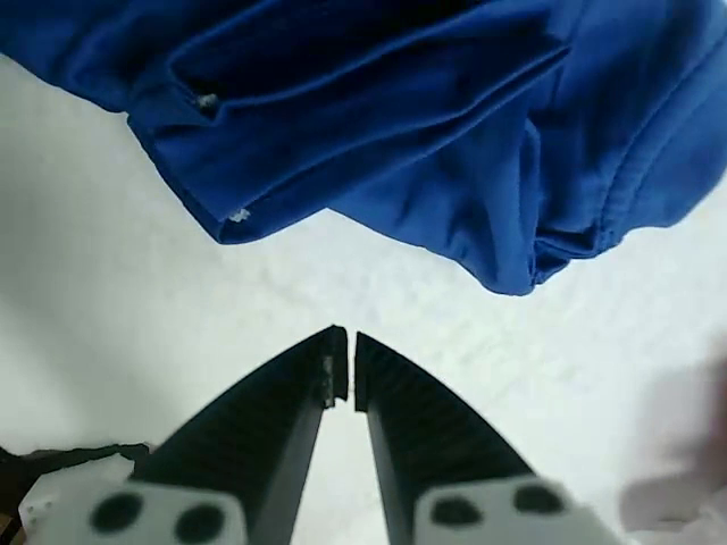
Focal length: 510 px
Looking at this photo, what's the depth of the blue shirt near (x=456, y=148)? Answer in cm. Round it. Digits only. 15
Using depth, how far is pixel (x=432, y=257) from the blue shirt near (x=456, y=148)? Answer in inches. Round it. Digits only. 2
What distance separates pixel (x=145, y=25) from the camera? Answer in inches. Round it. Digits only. 6
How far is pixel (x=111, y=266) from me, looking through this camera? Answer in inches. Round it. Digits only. 8
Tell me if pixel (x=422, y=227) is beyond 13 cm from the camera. yes
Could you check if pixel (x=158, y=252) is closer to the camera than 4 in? no
